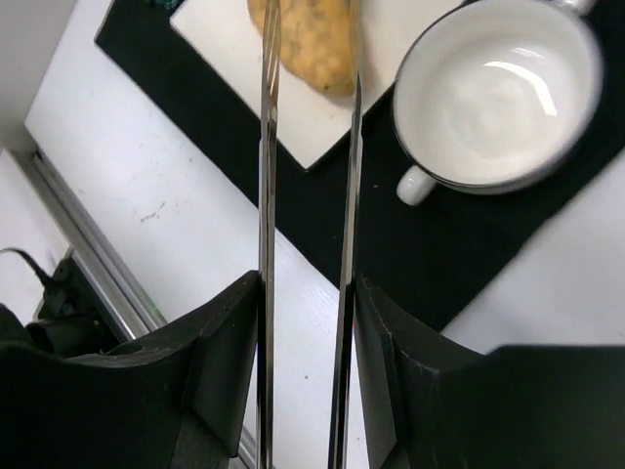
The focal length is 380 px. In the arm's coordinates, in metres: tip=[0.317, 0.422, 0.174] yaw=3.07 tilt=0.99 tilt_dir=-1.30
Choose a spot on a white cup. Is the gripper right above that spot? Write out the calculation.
White cup: pixel (498, 85)
Where the gripper would land: (402, 264)
Gap right in the picture ≈ 0.064 m
Gap up in the picture ≈ 0.112 m
Picture right, in the arm's axes = (cos(yaw), sin(yaw)) = (cos(3.07), sin(3.07)) = (-0.997, 0.072)
Picture up, in the arm's axes = (-sin(yaw), cos(yaw)) = (-0.072, -0.997)
Move = gap right × picture right + gap up × picture up = 0.064 × (-0.997, 0.072) + 0.112 × (-0.072, -0.997) = (-0.072, -0.107) m
Goal = tip + move = (0.317, 0.422) + (-0.072, -0.107) = (0.245, 0.315) m
Length of the move = √((-0.072)² + (-0.107)²) = 0.129 m
Lined up (within 0.02 m)? 0.129 ≥ 0.02, so no
